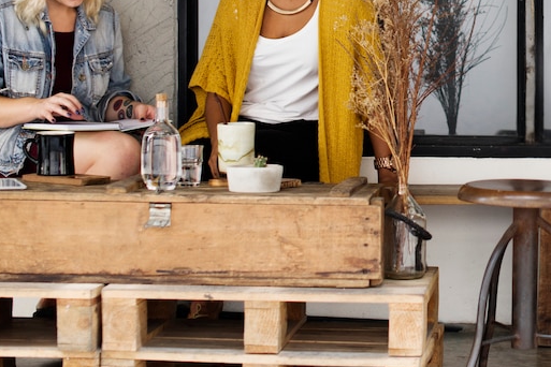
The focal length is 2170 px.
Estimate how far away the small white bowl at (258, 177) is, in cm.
593.9
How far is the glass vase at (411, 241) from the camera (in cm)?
618.4
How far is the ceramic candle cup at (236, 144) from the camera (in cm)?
624.1
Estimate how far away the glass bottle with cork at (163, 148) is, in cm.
599.2
